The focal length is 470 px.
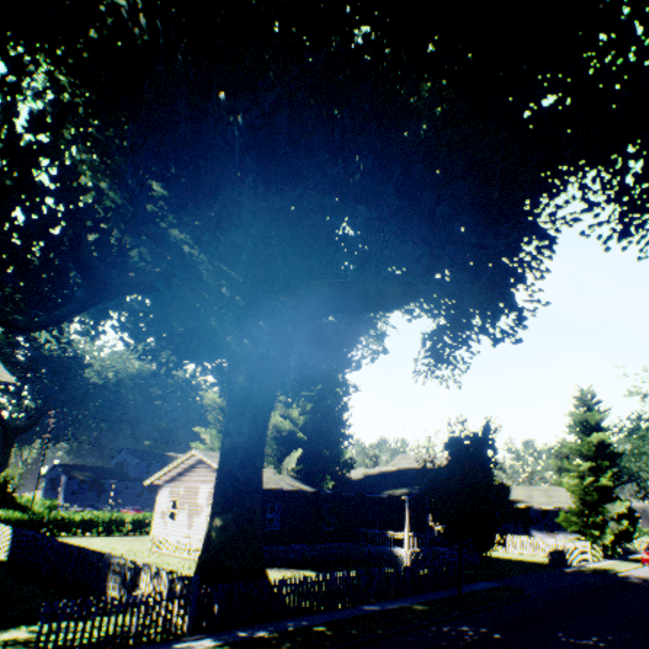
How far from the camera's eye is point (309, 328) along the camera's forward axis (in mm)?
19966

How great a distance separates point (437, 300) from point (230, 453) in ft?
31.9

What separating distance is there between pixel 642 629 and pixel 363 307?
15.9 m

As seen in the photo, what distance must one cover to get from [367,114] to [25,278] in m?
12.2

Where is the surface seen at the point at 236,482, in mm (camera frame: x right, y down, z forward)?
(-3090, 5628, 16447)

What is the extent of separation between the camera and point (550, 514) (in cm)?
4733

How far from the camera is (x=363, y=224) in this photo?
15248 millimetres

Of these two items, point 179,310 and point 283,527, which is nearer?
point 179,310

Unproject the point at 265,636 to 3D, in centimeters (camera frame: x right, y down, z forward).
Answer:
(-168, 900, 1307)

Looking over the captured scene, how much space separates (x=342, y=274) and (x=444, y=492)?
13.3m

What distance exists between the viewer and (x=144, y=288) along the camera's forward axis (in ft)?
49.8

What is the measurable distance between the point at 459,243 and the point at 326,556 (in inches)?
966

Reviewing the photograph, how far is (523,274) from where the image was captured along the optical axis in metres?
23.6

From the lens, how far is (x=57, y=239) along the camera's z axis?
49.8 feet

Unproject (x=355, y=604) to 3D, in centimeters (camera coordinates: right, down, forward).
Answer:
(125, 1093, 1758)

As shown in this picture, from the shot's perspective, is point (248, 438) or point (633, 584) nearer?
point (248, 438)

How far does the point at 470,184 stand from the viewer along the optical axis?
19469mm

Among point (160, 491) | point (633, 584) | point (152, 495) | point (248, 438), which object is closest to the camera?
point (248, 438)

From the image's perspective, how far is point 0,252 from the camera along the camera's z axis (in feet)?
37.8

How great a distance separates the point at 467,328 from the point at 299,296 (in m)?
12.7

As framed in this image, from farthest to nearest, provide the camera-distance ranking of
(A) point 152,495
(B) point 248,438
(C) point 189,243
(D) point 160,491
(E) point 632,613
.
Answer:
(A) point 152,495
(D) point 160,491
(E) point 632,613
(B) point 248,438
(C) point 189,243

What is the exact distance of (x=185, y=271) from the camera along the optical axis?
42.2ft

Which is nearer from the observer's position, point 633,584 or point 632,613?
point 632,613
